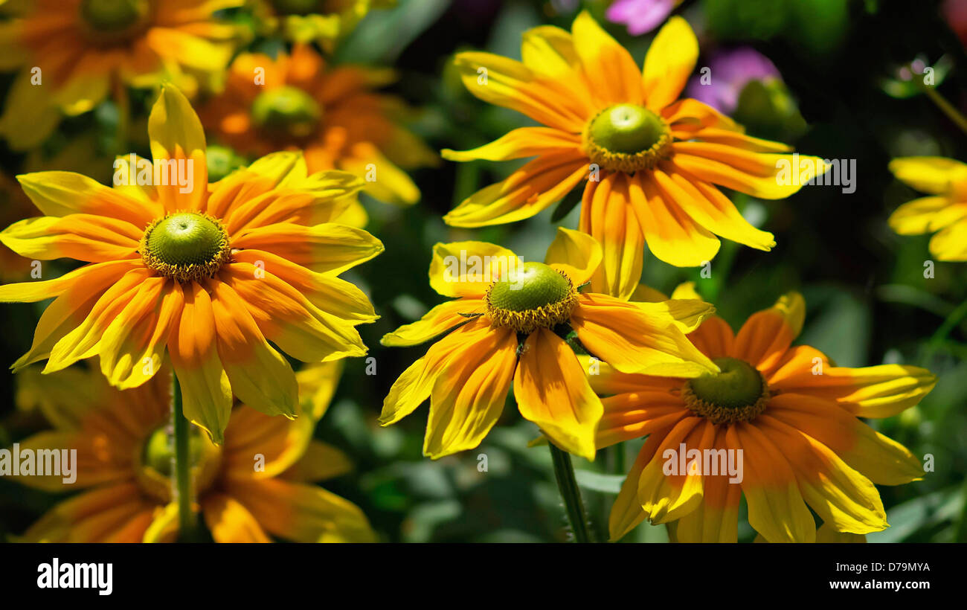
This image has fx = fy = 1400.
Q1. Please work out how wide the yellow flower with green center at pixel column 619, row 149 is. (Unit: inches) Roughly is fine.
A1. 4 inches

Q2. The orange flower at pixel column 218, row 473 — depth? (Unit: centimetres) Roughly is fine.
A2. 39 centimetres

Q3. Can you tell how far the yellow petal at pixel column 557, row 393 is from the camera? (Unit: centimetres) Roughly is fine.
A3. 32 centimetres

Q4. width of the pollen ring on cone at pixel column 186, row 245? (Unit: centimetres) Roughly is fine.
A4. 2 centimetres

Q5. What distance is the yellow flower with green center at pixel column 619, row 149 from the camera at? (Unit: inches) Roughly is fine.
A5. 14 inches

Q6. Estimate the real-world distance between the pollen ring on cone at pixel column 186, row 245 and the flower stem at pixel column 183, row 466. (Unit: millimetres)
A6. 59 millimetres

